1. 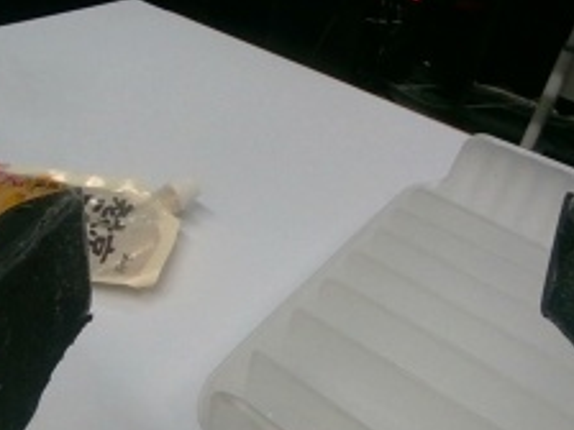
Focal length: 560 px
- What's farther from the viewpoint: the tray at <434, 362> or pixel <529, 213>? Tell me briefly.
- Pixel <529, 213>.
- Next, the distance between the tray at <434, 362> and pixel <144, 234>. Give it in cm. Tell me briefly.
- About 18.1 cm.
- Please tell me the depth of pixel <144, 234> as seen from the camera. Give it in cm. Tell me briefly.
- 33.7 cm or so.
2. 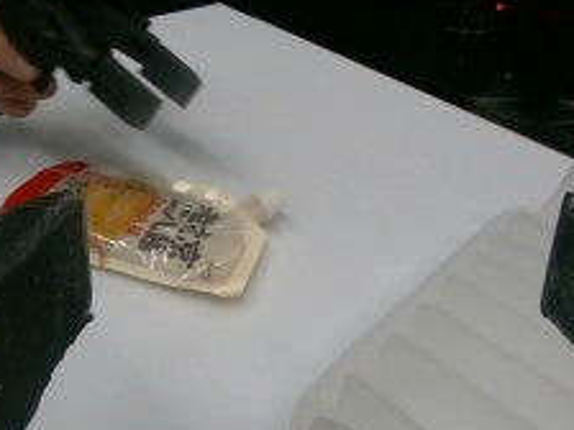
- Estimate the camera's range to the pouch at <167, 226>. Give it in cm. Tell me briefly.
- Approximately 33.6 cm.
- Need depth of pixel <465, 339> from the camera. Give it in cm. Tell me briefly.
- Its depth is about 25.0 cm.
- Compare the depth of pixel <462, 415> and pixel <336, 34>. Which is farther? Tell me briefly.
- Pixel <336, 34>, I'd say.
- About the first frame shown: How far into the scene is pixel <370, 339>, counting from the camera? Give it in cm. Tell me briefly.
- The camera is 25.9 cm from pixel <370, 339>.
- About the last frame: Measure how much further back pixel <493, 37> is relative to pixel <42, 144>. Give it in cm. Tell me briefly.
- It's 162.9 cm farther away.
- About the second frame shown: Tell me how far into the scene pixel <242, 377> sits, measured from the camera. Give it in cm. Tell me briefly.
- Depth: 28.0 cm.
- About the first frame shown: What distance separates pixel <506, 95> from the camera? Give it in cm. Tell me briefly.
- About 224.8 cm from the camera.
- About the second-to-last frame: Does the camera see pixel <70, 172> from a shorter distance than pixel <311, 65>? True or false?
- True.
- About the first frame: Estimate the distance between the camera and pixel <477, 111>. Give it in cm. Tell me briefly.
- Around 210.3 cm.
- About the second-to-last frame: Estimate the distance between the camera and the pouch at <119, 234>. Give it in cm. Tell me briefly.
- Depth: 33.0 cm.
